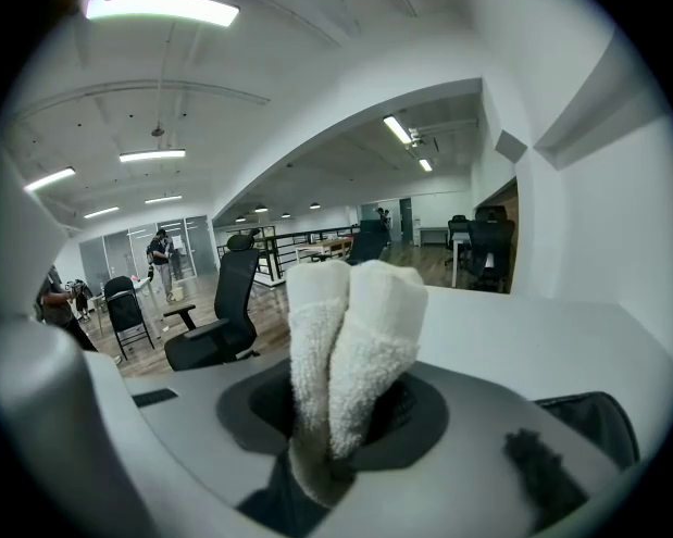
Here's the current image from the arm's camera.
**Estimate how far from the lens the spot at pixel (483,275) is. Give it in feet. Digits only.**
4.8

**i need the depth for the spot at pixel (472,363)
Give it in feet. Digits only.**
0.7

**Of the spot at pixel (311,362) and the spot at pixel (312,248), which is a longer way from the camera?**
spot at pixel (312,248)

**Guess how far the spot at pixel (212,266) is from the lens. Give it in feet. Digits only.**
19.1

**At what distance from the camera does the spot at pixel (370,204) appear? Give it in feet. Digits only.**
16.7

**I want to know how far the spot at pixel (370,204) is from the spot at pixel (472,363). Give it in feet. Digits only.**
17.9

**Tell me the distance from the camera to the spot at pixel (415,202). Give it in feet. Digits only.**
18.1

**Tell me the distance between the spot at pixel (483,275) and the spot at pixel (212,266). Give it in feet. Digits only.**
26.3

